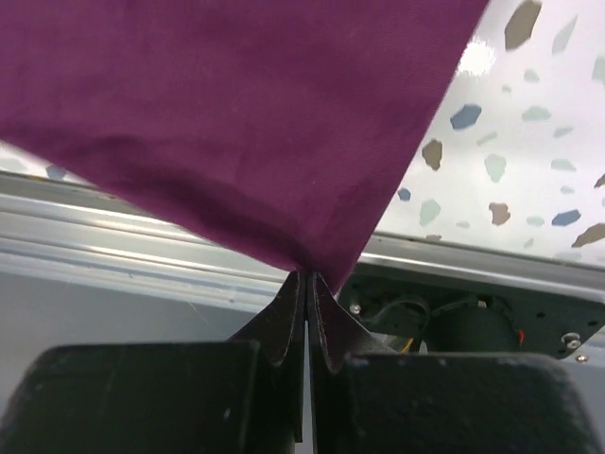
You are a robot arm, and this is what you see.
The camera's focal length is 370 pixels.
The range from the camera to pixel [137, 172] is 223 millimetres.
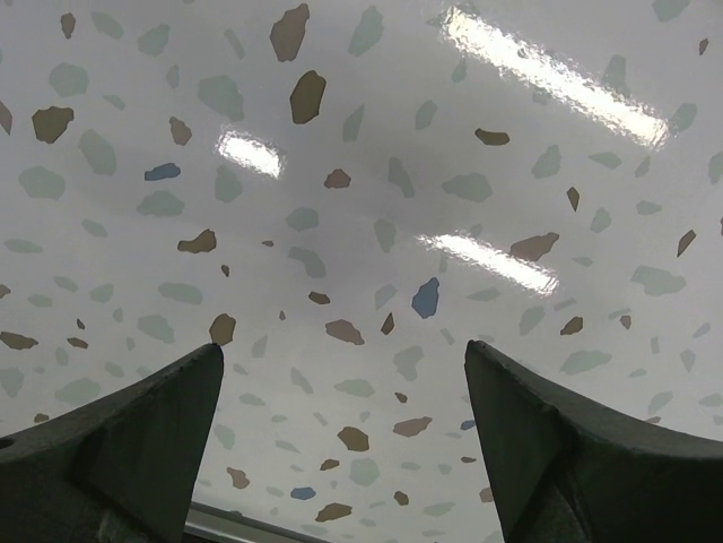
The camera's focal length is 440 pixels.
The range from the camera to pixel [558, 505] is 81 millimetres.
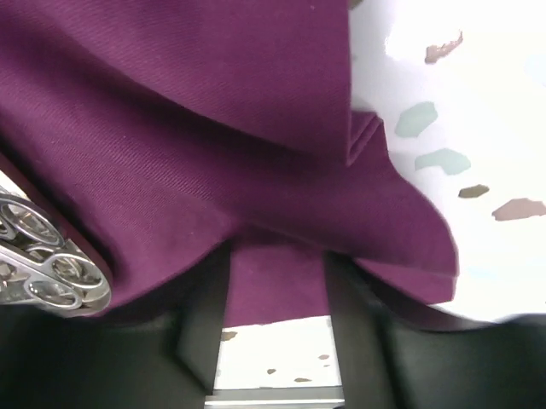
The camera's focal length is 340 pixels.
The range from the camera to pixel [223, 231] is 137 millimetres.
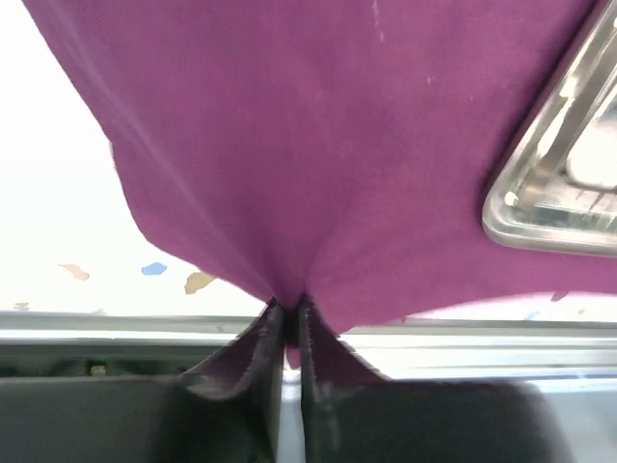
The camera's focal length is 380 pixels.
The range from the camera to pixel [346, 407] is 32 millimetres.
